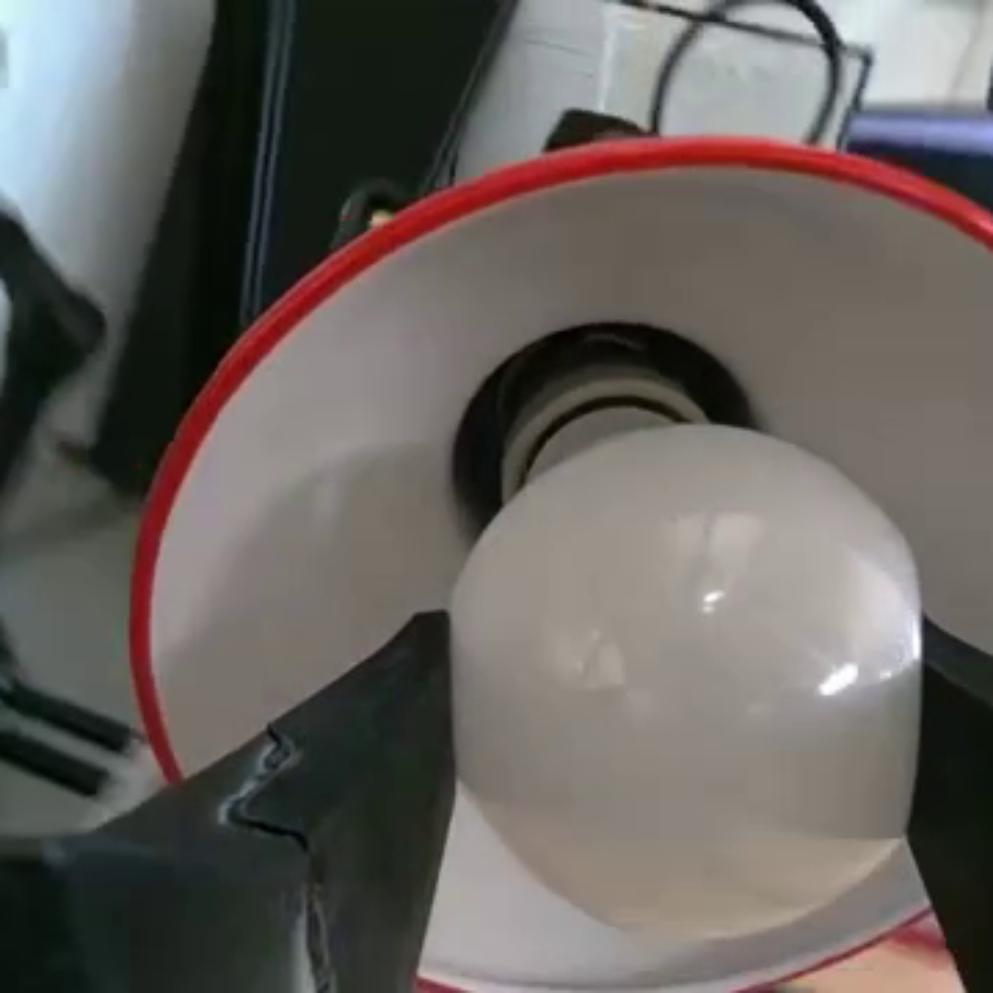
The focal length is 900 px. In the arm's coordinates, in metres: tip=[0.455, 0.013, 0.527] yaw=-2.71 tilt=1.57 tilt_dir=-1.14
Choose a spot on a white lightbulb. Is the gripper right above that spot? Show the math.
White lightbulb: at (682, 693)
Going straight down, the gripper lands at: (676, 650)
Gap right in the picture ≈ -0.003 m
Gap up in the picture ≈ -0.018 m
Picture right, in the arm's axes = (cos(yaw), sin(yaw)) = (cos(-2.71), sin(-2.71)) = (-0.908, -0.418)
Picture up, in the arm's axes = (-sin(yaw), cos(yaw)) = (0.418, -0.908)
Move = gap right * picture right + gap up * picture up = -0.003 * (-0.908, -0.418) + (-0.018) * (0.418, -0.908) = (-0.005, 0.018) m
Target = tip + move = (0.455, 0.013) + (-0.005, 0.018) = (0.450, 0.031) m
Length of the move = sqrt((-0.005)^2 + 0.018^2) = 0.019 m
Lined up (within 0.02 m)? 0.019 < 0.02, so yes
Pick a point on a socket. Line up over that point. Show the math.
Socket: at (583, 384)
Going straight down, the gripper lands at: (676, 650)
Gap right in the picture ≈ -0.017 m
Gap up in the picture ≈ 0.034 m
Picture right, in the arm's axes = (cos(yaw), sin(yaw)) = (cos(-2.71), sin(-2.71)) = (-0.908, -0.418)
Picture up, in the arm's axes = (-sin(yaw), cos(yaw)) = (0.418, -0.908)
Move = gap right * picture right + gap up * picture up = -0.017 * (-0.908, -0.418) + 0.034 * (0.418, -0.908) = (0.030, -0.024) m
Target = tip + move = (0.455, 0.013) + (0.030, -0.024) = (0.485, -0.011) m
Length of the move = sqrt(0.030^2 + (-0.024)^2) = 0.038 m
Lined up already (within 0.02 m)? 0.038 >= 0.02, so no
